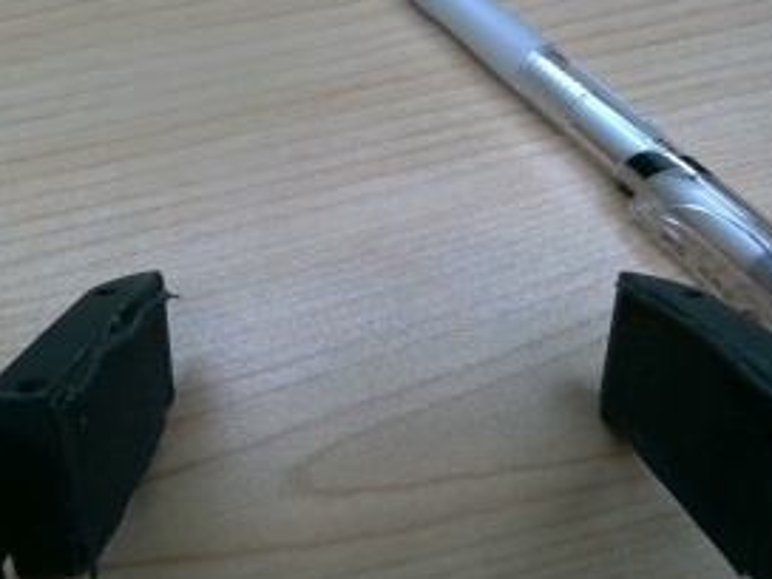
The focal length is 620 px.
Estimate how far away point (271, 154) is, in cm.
13.1
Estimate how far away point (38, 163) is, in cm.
13.0
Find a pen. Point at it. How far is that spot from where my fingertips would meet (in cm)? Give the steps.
Where the fingertips would meet: pixel (379, 316), depth: about 11.4 cm
Pen: pixel (767, 276), depth: about 10.8 cm
Ahead = object depth - fingertip depth = 10.8 - 11.4 = -0.6 cm
Right of the fingertips: about 6.8 cm
Down from the fingertips: about -0.7 cm
Distance = sqrt(ahead^2 + right^2 + down^2) = sqrt((-0.6)^2 + 6.8^2 + (-0.7)^2) = 6.9 cm
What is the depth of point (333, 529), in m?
0.096
